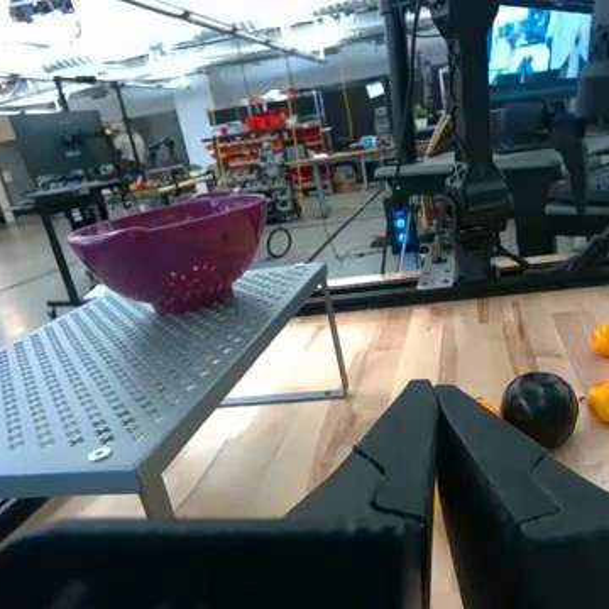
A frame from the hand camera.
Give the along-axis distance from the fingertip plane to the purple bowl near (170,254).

~28.0 cm.

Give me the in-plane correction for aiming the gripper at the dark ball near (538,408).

Right: 10.3 cm, then down: 15.0 cm.

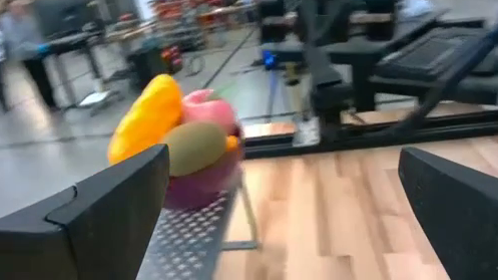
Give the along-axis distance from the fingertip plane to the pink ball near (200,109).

~24.6 cm.

